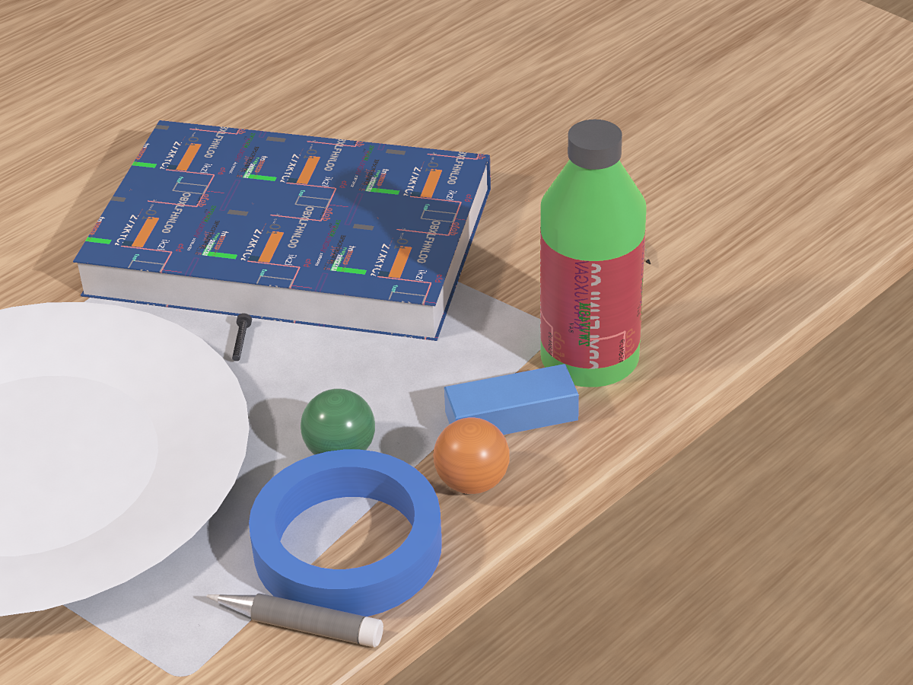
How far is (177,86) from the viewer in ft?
4.415

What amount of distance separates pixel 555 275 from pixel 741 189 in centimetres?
24.2

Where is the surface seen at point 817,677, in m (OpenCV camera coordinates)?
(0.414, 0.383, 2.061)

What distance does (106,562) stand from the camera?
3.179ft

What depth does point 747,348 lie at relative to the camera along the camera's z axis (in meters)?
1.104

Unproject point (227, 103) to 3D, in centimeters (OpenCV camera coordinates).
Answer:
(-16.8, -17.6, 132.6)

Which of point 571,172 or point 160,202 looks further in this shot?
point 160,202

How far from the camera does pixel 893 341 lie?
2493 millimetres

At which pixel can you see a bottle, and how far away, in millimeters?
(592,260), 1018 millimeters

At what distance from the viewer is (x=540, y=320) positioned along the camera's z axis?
1.085 metres

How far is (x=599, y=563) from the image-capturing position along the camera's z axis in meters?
2.202

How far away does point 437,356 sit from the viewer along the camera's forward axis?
1107 millimetres

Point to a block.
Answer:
(516, 399)

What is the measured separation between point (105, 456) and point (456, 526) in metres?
0.212

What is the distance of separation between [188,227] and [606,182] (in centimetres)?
30.5

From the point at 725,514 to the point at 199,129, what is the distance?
118.9 centimetres

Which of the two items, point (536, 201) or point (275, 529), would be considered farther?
point (536, 201)

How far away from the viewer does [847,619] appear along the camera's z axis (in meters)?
2.123

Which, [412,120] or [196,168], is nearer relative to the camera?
[196,168]
